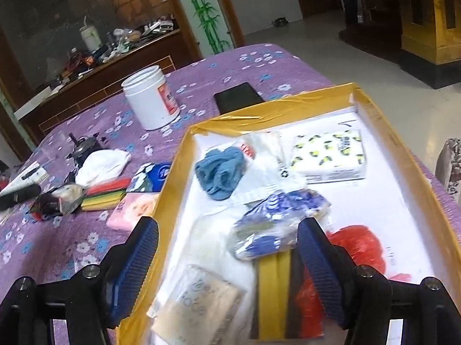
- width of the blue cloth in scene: 6 centimetres
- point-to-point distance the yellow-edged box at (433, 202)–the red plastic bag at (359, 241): 7 centimetres
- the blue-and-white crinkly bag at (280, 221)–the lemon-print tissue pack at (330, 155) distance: 9 centimetres
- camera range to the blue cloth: 25 centimetres
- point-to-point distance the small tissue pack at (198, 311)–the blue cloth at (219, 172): 13 centimetres
